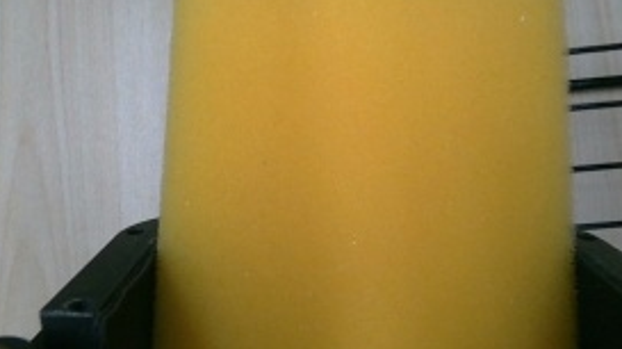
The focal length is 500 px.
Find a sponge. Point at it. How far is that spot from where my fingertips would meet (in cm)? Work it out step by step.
Where the fingertips would meet: at (341, 238), depth ≈ 11.2 cm
Sponge: at (365, 208), depth ≈ 6.8 cm
Ahead = object depth - fingertip depth = 6.8 - 11.2 = -4.4 cm
Right of the fingertips ≈ 0.0 cm
Down from the fingertips ≈ -0.7 cm
Total distance = √(ahead² + right² + down²) = √((-4.4)² + 0.0² + (-0.7)²) = 4.5 cm
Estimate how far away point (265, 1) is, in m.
0.072
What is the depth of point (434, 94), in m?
0.070
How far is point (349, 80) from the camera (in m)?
0.070
